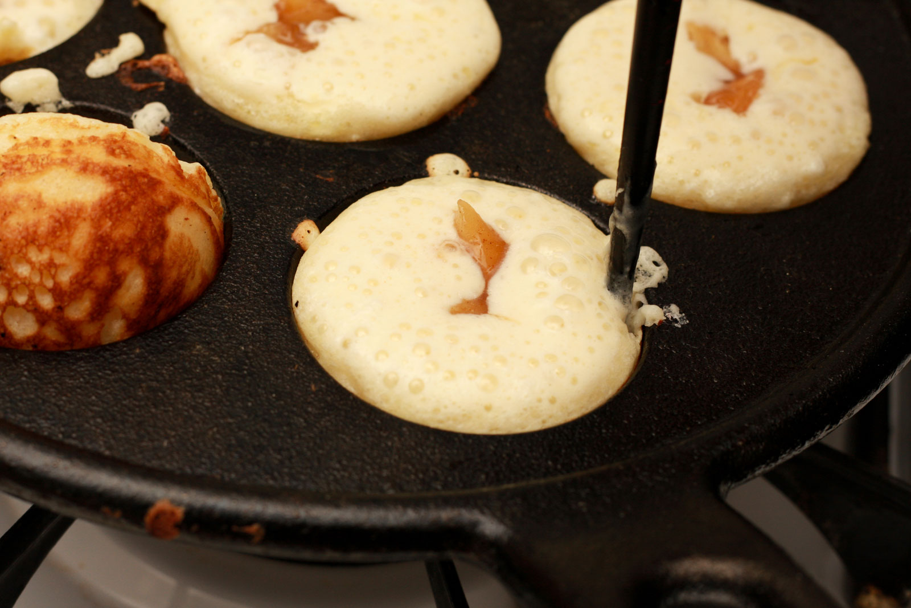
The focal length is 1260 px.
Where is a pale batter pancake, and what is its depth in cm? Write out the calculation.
Position in the image: (467, 306)
Opposite edges: (295, 276), (640, 337)
Size in the image = √((640 - 295)² + (337 - 276)²) = 350 px
Actual size ≈ 5.7 cm
Distance from the camera = focal length × actual size / size in the image = 1260 × 5.7 / 350 = 20.5 cm
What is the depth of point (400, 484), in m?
0.185
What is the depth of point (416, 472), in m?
0.186
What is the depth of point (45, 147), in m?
0.201
